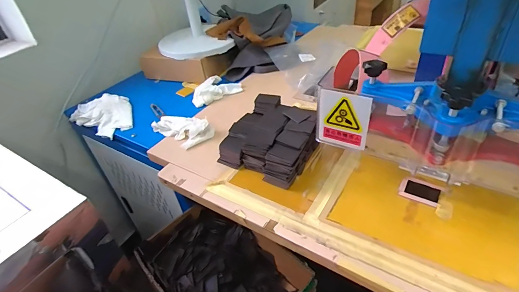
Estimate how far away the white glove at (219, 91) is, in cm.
93.7
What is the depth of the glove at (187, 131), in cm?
77.7
